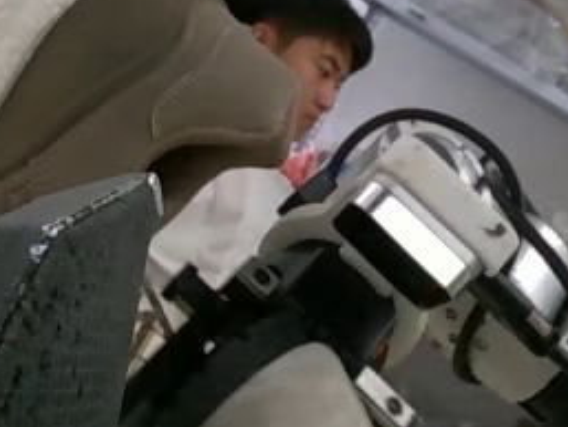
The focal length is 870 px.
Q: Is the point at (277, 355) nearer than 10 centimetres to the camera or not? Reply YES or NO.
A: NO
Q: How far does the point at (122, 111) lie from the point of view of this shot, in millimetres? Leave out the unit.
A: 255
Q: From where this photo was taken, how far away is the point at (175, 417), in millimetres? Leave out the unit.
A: 226
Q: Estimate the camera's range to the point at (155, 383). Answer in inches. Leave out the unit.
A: 9.4
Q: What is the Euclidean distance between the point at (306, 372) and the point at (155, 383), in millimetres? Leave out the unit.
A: 40
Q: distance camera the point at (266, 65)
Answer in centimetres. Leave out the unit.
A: 26.6
